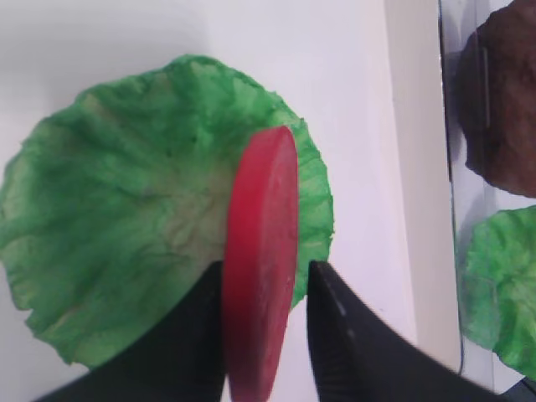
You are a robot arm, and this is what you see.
If the end effector travels 3.4 centimetres straight along where it's pointed, does it stop short of the ruffled green lettuce leaf seen at (126, 226)?
Answer: Nope
Gripper needs to face the smooth red round tomato slice seen at (258, 269). What's the shift across and up/down (centimetres)?
Answer: left 0.4 and up 2.1
How far left or right of the fingertips is the ruffled green lettuce leaf seen at (126, 226) (centimetres)?
Answer: left 4.9
